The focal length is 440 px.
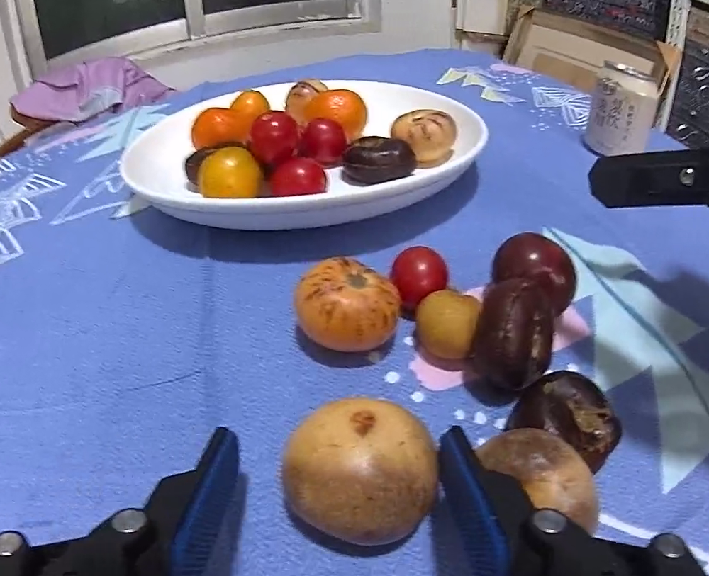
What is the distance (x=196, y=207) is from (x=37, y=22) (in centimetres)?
142.8

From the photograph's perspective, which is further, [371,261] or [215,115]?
[215,115]

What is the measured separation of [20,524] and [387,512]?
137 mm

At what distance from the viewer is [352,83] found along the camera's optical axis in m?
0.382

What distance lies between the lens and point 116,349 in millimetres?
177

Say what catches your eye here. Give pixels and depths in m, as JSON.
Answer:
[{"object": "plate", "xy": [458, 164], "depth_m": 0.223}, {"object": "tan fruit", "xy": [360, 470], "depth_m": 0.101}]

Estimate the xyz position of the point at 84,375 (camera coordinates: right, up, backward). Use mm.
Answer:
(-121, -37, -166)

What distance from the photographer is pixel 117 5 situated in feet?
3.373

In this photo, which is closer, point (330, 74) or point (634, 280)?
point (634, 280)

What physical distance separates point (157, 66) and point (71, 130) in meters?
0.862

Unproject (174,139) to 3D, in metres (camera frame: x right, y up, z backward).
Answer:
(-0.144, 0.124, -0.319)

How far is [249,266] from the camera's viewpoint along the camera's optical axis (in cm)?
22.0

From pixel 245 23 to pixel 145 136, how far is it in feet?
3.953

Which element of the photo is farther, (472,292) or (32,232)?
(32,232)

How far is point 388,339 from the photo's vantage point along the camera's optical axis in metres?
0.182

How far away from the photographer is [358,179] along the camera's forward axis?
26.4cm

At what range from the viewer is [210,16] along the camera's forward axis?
1158 mm

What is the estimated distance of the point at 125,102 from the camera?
85.1cm
